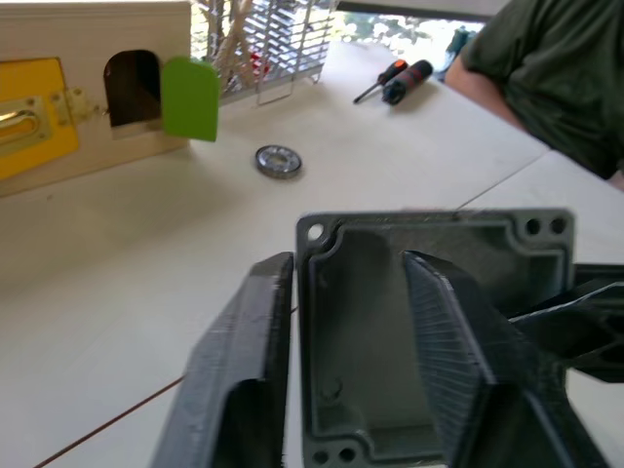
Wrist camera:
- From the camera's point of view, is the surface at (86, 165) or the surface at (536, 44) farther away? Answer in JSON.
- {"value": "surface at (536, 44)"}
- From the camera's point of view, is the surface at (379, 265) or the surface at (347, 137) farther away? Answer in JSON.
- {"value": "surface at (347, 137)"}
- From the camera's point of view, is the surface at (460, 220) or the surface at (260, 138) farther away? Answer in JSON.
- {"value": "surface at (260, 138)"}
- Quick one: depth of the surface at (471, 228) in cm? A rough figure will do. Answer in JSON.
- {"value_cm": 11}
- how far is the surface at (379, 265) from the surface at (536, 44) in real life
(in cm) A rough figure will do. Answer in JSON.
- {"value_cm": 90}
- If you stretched a string from the surface at (347, 137) straight to the surface at (460, 220), how long would it be in cm? A rough figure will do. Answer in JSON.
- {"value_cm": 35}
